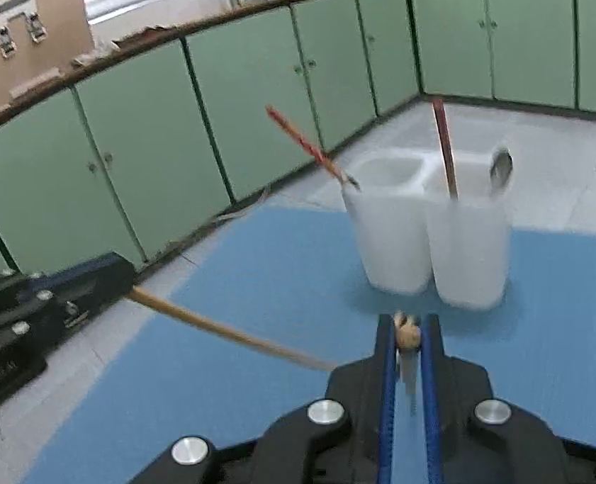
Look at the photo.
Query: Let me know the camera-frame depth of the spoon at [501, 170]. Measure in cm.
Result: 33 cm
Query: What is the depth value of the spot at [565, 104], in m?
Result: 1.75 m
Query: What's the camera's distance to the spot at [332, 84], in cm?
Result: 186 cm
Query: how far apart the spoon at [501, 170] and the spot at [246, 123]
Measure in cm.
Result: 143 cm
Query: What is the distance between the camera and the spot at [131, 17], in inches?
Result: 67 in
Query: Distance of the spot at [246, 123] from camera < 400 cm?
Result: Yes
